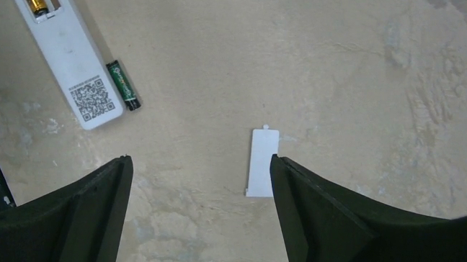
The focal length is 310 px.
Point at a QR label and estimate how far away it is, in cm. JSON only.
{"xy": [94, 104], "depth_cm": 23.7}
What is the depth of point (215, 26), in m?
0.262
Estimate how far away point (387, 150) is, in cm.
29.0
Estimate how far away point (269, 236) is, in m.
0.285
